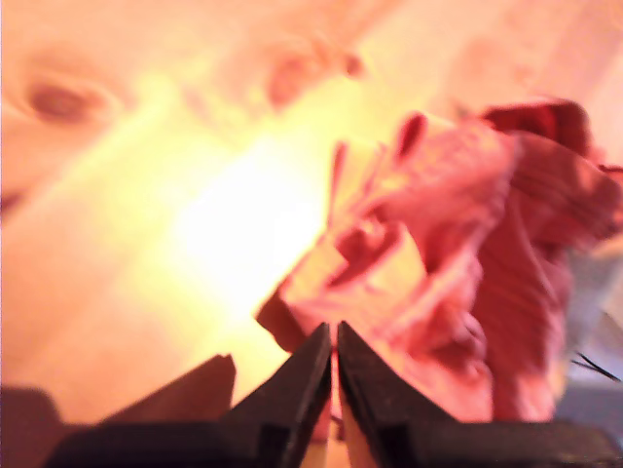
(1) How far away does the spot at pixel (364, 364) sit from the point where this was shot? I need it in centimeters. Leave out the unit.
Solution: 10.2
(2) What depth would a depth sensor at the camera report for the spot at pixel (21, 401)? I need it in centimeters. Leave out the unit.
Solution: 17.1
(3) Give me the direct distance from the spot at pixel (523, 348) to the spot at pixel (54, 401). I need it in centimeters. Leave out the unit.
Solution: 21.6
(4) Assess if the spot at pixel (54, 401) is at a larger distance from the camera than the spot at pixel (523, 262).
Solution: nope
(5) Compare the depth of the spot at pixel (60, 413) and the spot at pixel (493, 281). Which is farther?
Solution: spot at pixel (493, 281)
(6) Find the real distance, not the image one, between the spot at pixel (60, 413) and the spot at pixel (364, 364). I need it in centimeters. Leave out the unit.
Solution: 14.1
